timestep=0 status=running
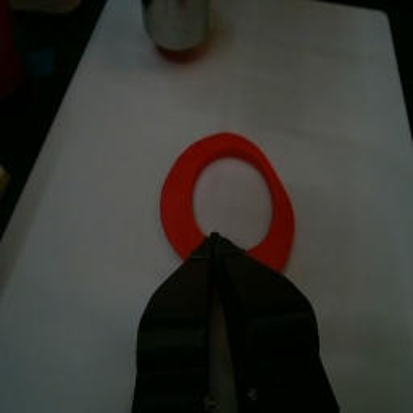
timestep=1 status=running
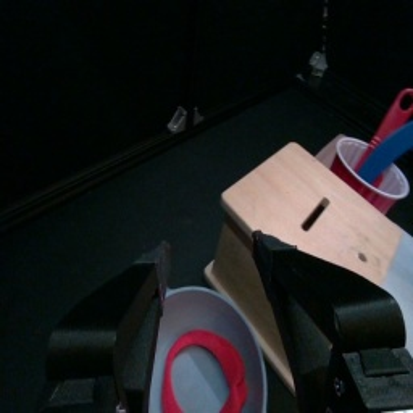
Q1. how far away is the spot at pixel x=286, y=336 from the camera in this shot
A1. Roughly 111 mm from the viewpoint.

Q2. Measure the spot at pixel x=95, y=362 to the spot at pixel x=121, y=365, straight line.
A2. Approximately 9 mm.

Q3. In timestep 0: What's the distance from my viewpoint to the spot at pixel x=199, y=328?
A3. Roughly 72 mm.

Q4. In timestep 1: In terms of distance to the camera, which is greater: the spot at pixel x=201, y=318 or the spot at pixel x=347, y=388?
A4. The spot at pixel x=201, y=318, it's more distant.

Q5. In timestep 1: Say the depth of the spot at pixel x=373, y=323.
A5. Roughly 72 mm.

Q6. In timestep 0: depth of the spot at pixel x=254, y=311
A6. Estimated at 75 mm.

